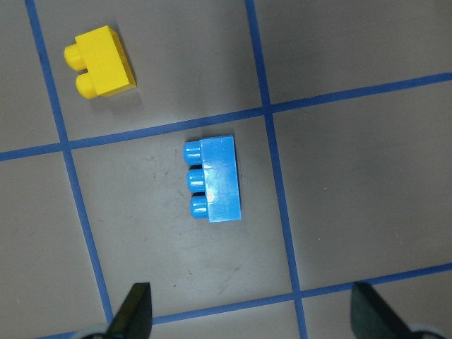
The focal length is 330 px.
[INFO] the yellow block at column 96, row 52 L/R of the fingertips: left
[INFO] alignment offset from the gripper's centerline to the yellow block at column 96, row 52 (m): left by 0.150 / up by 0.159
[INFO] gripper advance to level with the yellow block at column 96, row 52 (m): 0.196
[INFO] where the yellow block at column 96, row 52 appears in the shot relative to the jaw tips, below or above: above
